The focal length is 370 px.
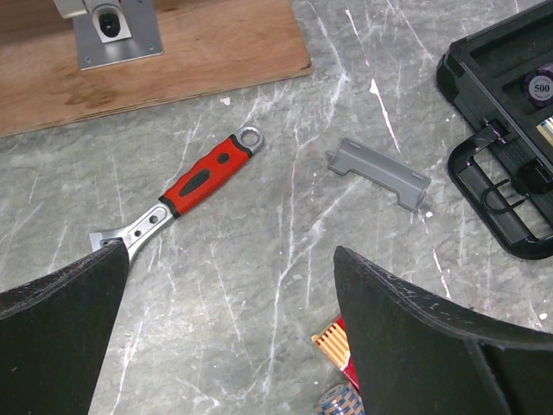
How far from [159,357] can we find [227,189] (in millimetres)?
181

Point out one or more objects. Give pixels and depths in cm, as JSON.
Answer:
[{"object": "red-handled wrench", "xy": [203, 177], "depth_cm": 38.7}, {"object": "grey plastic clip", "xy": [380, 171], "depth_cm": 41.4}, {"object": "case handle", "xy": [502, 231], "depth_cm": 39.6}]

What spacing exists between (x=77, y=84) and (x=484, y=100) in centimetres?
45.0

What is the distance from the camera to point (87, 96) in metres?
0.412

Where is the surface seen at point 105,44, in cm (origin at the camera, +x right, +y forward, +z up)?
(-20.5, 43.1, 19.6)

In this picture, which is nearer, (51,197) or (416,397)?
(416,397)

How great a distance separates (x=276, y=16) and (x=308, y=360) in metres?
0.400

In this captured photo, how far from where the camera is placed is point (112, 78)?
421 millimetres

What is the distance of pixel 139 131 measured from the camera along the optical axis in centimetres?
41.5

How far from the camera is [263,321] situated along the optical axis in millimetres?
361

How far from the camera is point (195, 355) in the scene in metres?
0.346

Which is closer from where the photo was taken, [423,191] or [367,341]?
[367,341]

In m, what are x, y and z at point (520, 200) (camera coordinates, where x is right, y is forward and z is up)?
(0.244, 0.395, 0.007)

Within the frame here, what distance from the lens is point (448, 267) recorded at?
1.293 feet

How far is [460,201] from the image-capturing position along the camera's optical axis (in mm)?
419

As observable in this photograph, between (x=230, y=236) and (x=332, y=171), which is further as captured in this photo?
(x=332, y=171)

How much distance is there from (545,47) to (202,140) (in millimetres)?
410

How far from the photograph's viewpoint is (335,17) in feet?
1.602
